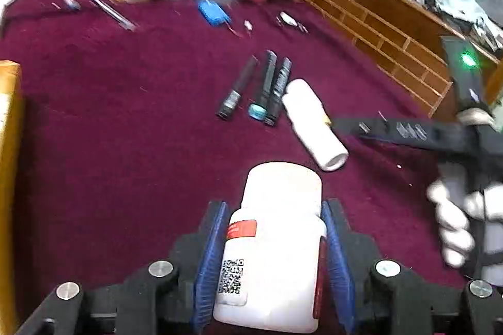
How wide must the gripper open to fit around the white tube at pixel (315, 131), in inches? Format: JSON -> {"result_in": 1.6}
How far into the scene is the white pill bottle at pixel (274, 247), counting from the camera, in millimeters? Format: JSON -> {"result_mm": 94}
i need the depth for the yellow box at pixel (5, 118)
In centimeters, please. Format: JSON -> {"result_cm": 17.5}
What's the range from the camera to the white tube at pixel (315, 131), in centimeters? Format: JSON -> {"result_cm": 31.8}
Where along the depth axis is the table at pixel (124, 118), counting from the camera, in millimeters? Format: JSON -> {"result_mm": 274}
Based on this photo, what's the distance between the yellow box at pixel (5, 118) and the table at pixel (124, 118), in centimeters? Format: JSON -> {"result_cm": 11.6}
